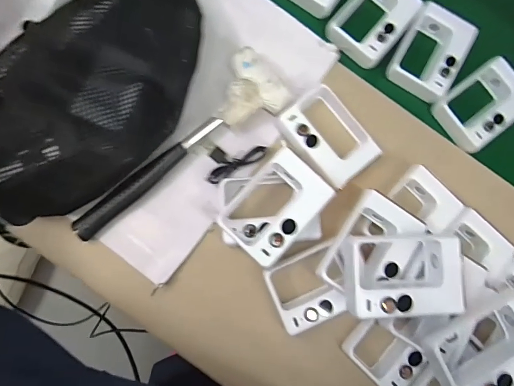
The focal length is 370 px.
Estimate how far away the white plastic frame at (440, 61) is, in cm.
41.8
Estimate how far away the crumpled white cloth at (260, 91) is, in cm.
38.1
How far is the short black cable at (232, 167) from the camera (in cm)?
38.0
